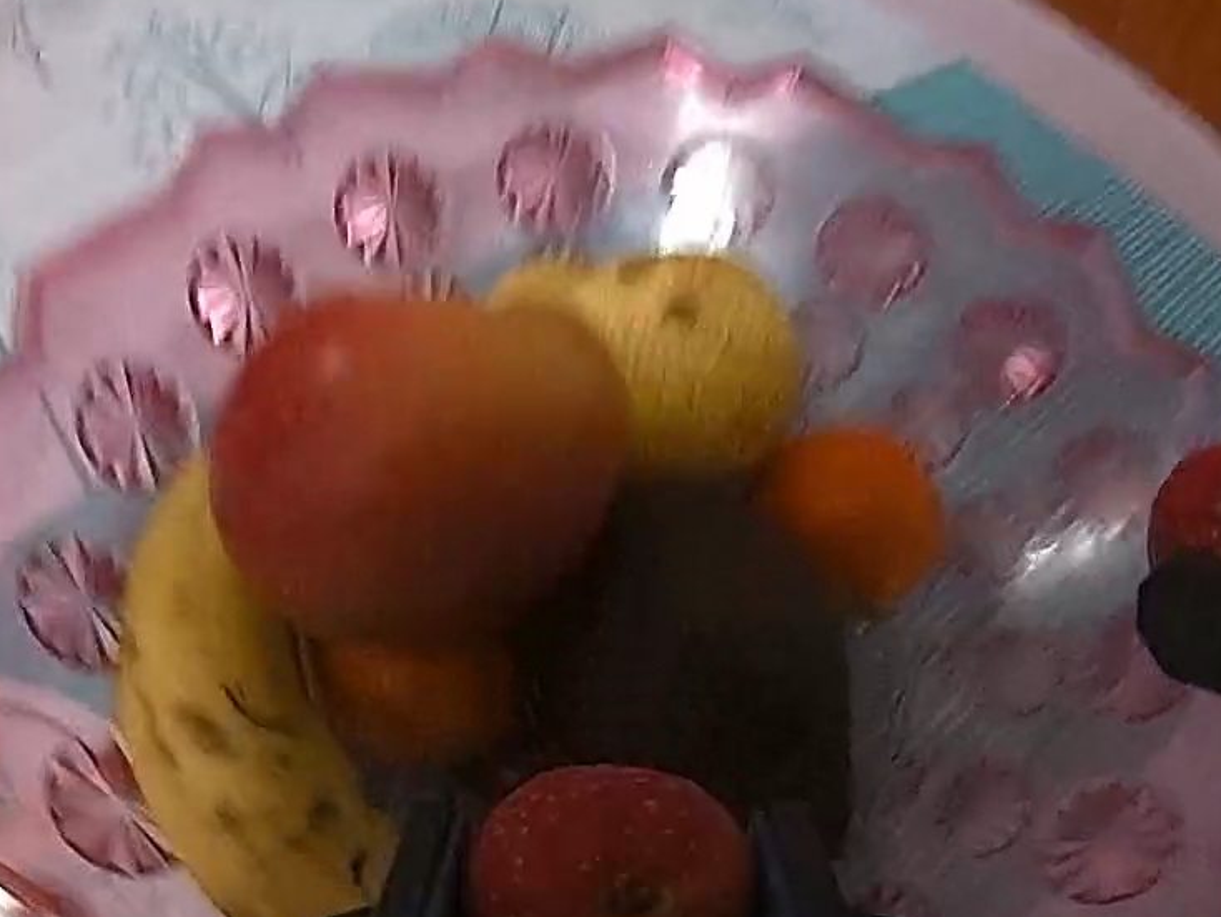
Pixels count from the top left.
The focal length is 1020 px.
### distance from the pink fruit bowl near [1100, 783] to the red apple near [609, 902], in centimeters? No need to be exact. Number only.
13

### 10 cm wide hole, the large reddish apple near [418, 466] pass or not
Write 1 for yes and 0 for no.
1

### How far is the red apple near [609, 902] from me, looking through this camera, in centimeters? No need to be exact. Number only.
10

### Could you figure out which of the large reddish apple near [418, 466] and the yellow pear is farther away?
yellow pear

### Which is the more faraway one, the orange or the banana?
orange

